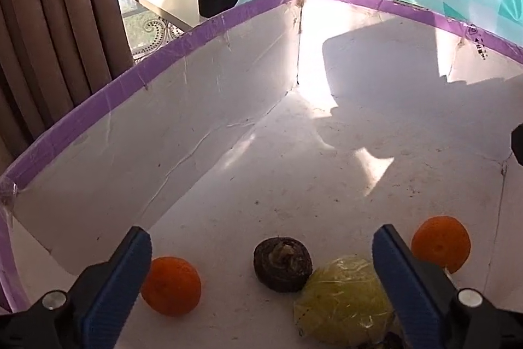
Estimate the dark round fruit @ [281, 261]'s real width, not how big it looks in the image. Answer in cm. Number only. 3.6
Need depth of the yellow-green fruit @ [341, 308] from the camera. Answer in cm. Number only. 16.2
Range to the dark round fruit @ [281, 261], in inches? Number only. 7.8
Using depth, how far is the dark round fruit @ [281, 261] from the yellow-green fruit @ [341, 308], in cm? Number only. 5.0
